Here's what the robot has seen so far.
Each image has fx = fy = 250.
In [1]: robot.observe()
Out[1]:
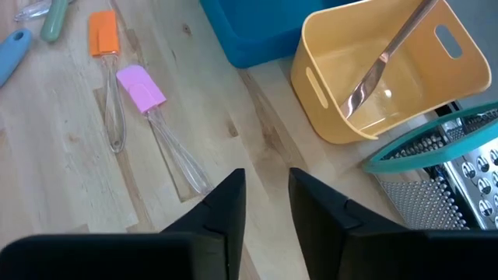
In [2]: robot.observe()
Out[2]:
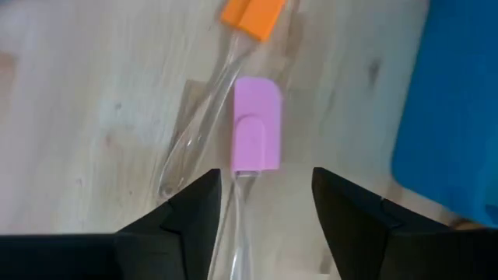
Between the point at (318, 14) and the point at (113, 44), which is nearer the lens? Checking the point at (113, 44) against the point at (318, 14), the one with less depth is the point at (113, 44).
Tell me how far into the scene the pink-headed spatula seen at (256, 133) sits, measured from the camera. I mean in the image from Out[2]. The depth of the pink-headed spatula seen at (256, 133) is 16 centimeters.
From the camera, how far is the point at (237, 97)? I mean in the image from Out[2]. From where the picture was taken, the point at (237, 97) is about 16 centimeters away.
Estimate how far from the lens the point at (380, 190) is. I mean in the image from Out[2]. Seen from the camera, the point at (380, 190) lies at a depth of 19 centimeters.
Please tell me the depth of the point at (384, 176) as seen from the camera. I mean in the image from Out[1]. The point at (384, 176) has a depth from the camera of 26 centimeters.
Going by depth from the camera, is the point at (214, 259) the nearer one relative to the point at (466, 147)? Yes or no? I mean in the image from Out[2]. No
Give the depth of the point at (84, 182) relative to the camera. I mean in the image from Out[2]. The point at (84, 182) appears at a camera distance of 15 centimeters.
